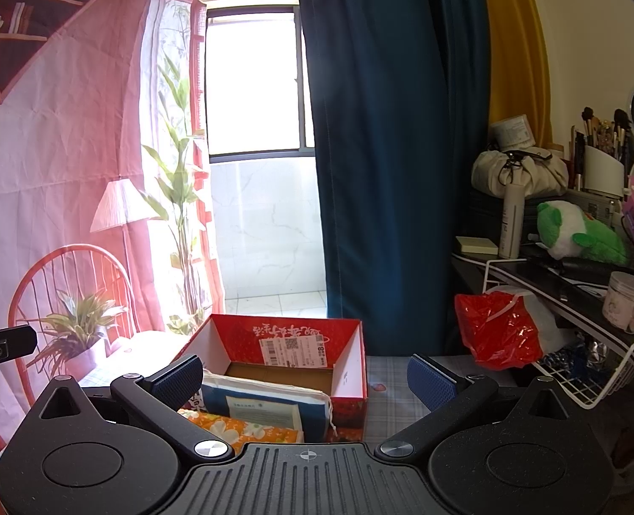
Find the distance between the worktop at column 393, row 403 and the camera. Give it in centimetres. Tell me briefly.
Somewhere near 53.4 cm.
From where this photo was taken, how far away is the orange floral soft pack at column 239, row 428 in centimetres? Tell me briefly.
Its depth is about 32.9 cm.
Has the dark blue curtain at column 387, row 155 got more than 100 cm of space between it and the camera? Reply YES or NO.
NO.
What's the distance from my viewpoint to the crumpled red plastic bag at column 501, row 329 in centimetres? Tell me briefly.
Close to 44.6 cm.
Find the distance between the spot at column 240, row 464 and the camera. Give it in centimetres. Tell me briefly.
Depth: 4.8 cm.
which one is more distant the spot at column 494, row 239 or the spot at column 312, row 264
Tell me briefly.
Looks like the spot at column 312, row 264.
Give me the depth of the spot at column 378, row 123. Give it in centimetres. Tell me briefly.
About 56.0 cm from the camera.
